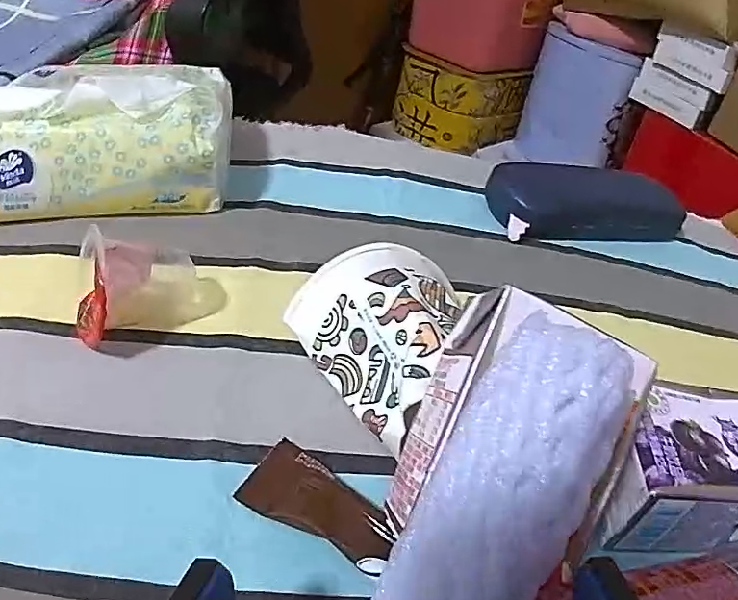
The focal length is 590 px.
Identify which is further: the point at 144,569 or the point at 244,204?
the point at 244,204

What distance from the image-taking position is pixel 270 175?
1.046ft

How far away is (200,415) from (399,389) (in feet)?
0.22

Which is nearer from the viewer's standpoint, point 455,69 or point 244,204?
point 244,204

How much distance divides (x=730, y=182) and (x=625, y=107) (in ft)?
0.68

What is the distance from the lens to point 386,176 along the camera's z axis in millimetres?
338

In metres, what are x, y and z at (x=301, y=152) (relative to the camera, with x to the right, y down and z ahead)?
(-0.040, -0.089, 0.344)

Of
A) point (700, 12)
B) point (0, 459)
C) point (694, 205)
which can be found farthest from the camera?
point (694, 205)

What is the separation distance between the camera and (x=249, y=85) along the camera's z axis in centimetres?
77.2

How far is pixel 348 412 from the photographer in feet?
0.65

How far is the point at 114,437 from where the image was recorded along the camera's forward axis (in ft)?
0.57

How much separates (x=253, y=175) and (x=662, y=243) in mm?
257

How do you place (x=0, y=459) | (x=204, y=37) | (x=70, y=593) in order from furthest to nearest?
(x=204, y=37), (x=0, y=459), (x=70, y=593)

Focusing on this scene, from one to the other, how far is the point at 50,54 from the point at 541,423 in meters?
0.59

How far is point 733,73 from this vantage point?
715mm

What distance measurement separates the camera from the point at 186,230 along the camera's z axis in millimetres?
267

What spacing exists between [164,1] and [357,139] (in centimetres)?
32.0

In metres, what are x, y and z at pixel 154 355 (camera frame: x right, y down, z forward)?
(-0.078, 0.018, 0.203)

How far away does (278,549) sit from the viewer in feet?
0.50

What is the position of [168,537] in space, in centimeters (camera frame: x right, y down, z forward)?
(-5.8, 6.5, 14.9)

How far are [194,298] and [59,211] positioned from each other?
0.09 meters

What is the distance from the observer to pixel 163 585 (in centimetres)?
13.8

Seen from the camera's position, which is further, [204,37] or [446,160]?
[204,37]
